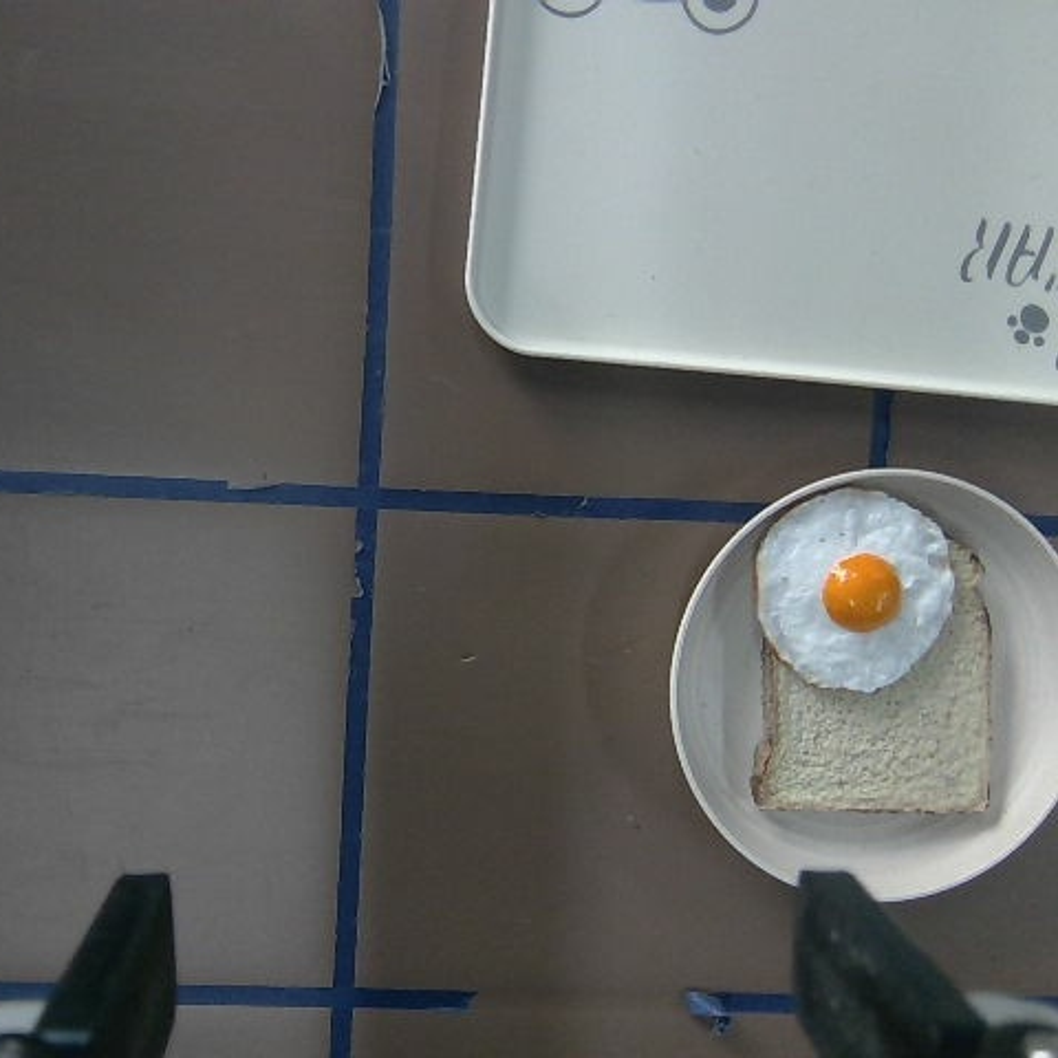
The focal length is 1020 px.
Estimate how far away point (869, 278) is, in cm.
47.4
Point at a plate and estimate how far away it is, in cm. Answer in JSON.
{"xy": [907, 858], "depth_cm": 47.8}
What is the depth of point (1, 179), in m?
0.454
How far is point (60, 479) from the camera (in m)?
0.464
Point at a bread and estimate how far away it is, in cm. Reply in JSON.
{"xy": [902, 748], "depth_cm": 47.0}
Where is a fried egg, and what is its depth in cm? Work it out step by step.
Location: (854, 563)
Opposite edges: (855, 488), (855, 688)
Apparent size = 688 - 488 = 200 px
True size ≈ 9.0 cm
Depth = focal length × true size / apparent size = 1020 × 9.0 / 200 = 45.9 cm
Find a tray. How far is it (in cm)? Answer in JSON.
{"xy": [790, 188], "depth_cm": 47.0}
